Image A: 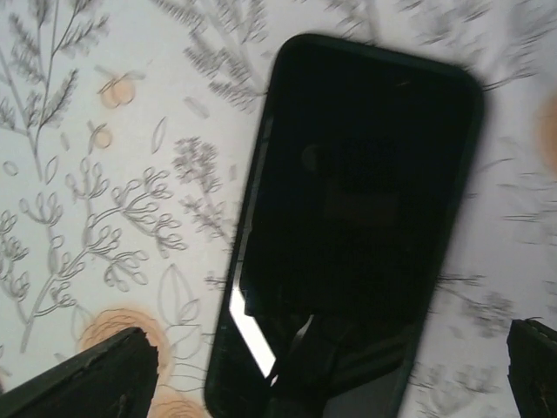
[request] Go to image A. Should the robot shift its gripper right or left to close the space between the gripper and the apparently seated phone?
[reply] right
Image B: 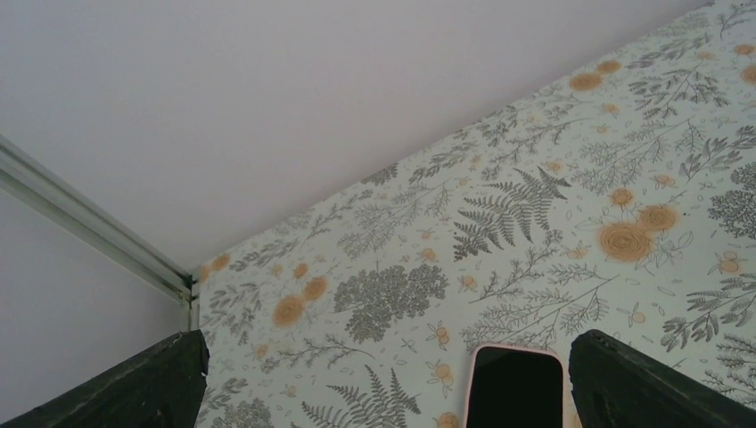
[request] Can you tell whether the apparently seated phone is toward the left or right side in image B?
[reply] right
